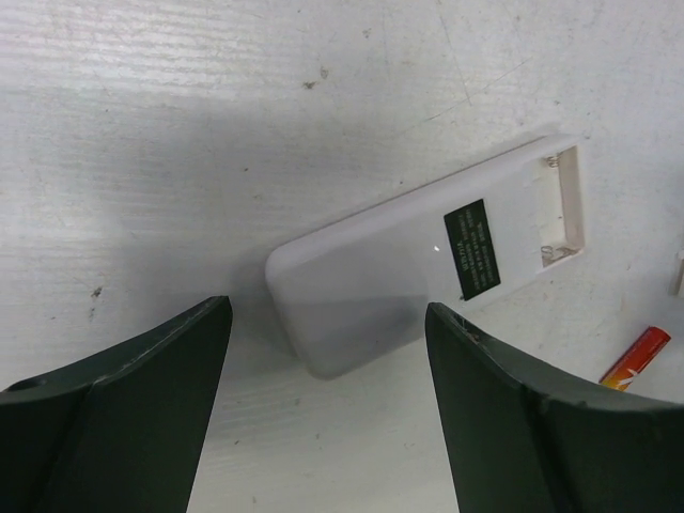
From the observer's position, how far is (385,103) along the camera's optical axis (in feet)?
0.483

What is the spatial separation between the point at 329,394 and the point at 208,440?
52 mm

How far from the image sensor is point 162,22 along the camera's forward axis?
0.121 meters

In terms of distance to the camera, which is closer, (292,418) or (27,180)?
(27,180)

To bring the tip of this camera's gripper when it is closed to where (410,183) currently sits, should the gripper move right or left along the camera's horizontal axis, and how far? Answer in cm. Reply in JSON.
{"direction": "right", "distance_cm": 3.2}

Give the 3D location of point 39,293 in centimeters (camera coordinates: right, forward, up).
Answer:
(-9.6, 13.2, -1.0)

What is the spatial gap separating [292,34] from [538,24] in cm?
9.4

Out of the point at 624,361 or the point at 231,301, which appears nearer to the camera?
the point at 231,301

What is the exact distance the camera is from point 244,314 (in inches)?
6.12

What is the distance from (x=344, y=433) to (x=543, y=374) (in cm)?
12.3

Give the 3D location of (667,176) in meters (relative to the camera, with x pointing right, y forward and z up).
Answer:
(0.157, 0.198, 0.040)

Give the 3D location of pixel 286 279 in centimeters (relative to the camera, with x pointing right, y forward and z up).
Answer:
(-1.8, 14.3, -0.6)

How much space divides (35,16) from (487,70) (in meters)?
0.143

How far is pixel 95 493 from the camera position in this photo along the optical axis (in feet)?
0.241

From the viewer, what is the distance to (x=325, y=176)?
0.149m

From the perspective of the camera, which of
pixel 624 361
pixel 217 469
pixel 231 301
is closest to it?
pixel 231 301

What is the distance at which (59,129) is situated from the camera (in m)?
0.121

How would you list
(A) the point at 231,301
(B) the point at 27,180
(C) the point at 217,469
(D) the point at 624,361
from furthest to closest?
(D) the point at 624,361 > (C) the point at 217,469 > (A) the point at 231,301 > (B) the point at 27,180

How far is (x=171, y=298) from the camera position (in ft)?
0.478

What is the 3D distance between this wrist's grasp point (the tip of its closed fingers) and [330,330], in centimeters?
0.8

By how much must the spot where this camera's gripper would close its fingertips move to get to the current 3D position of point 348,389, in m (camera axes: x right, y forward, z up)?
(0.009, 0.031, -0.038)

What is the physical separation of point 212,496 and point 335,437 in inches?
2.24

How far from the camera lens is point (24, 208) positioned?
0.124 m

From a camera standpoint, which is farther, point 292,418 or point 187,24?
point 292,418

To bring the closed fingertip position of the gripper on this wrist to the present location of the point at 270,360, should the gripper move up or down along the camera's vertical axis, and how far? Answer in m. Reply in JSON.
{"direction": "down", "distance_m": 0.022}

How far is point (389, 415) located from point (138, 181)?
142 millimetres

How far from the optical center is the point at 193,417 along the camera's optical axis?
11.6 centimetres
